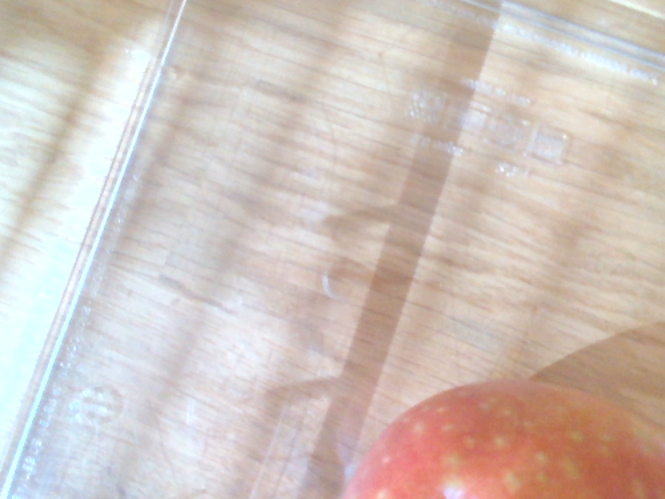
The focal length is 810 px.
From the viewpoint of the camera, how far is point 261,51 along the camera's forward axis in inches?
8.07

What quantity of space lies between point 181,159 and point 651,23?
0.123 metres

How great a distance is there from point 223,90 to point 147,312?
0.196 ft

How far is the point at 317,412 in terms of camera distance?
20.5 centimetres

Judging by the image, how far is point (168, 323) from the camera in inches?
8.10

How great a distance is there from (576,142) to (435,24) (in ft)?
0.152

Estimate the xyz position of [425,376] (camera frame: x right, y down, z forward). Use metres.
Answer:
(0.023, 0.032, 0.203)

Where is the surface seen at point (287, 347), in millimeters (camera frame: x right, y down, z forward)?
(-11, 25, 205)

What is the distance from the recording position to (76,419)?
207 mm

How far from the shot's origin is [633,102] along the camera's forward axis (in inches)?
7.94

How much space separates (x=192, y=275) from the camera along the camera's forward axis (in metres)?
0.206

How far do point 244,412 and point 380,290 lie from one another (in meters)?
0.046

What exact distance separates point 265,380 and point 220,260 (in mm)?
32

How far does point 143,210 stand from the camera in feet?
0.676

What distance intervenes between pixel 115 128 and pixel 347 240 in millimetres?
66

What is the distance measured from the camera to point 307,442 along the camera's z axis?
0.673 feet

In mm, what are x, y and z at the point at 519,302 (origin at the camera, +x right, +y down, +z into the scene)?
(47, 13, 203)

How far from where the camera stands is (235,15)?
0.205 metres
